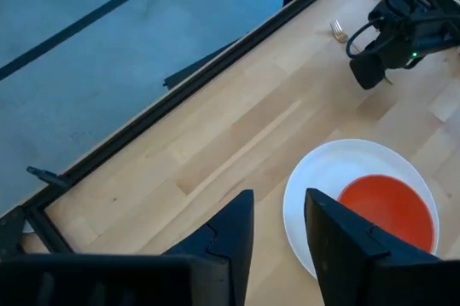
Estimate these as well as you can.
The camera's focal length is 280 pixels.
To be in line with the plate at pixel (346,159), the fingertips should slide 16.9 cm to the right.
The remaining forward travel before the fingers are even with the plate is 37.6 cm.
